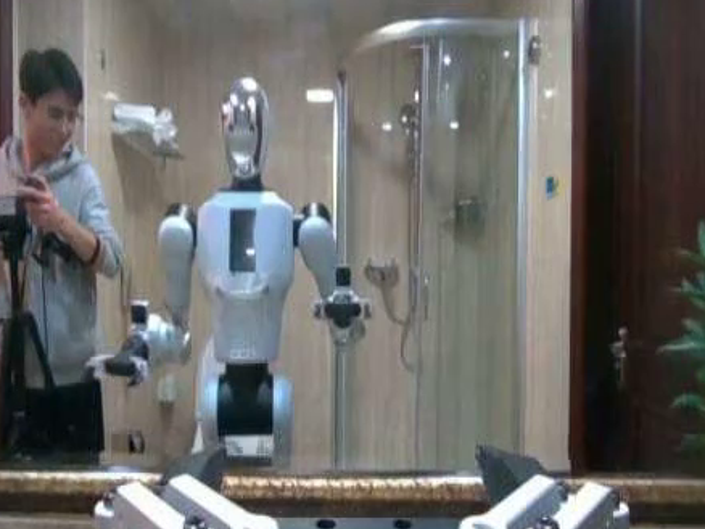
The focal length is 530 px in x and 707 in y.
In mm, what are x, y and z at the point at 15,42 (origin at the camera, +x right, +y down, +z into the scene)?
(-1190, -589, 1791)

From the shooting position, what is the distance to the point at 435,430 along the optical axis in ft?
7.929

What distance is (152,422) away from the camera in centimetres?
235.6

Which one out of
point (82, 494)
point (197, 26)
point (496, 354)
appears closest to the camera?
point (82, 494)

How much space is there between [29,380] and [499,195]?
157.8 cm

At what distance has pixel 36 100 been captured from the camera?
1387mm

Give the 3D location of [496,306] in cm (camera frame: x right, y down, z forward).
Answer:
(51.1, 11.2, 186.8)

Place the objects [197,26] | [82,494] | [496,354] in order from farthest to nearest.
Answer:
[197,26], [496,354], [82,494]

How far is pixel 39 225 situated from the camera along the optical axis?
1.356 metres

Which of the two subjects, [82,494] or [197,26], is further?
[197,26]

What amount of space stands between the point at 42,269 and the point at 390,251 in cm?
151.1

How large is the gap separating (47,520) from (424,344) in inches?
79.87

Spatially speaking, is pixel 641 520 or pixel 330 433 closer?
pixel 641 520

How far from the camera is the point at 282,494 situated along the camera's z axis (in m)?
0.525

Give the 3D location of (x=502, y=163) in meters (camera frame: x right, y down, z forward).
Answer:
(0.542, -0.272, 1.910)

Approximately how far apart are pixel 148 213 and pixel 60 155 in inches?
41.47

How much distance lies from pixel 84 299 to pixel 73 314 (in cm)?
4.4

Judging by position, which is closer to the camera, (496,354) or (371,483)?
(371,483)

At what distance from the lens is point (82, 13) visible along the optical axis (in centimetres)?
183.3

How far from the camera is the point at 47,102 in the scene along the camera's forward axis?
1.391 metres

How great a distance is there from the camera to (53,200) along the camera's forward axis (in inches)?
54.29

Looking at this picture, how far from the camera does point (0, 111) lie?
1676 millimetres

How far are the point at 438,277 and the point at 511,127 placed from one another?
2.397 feet
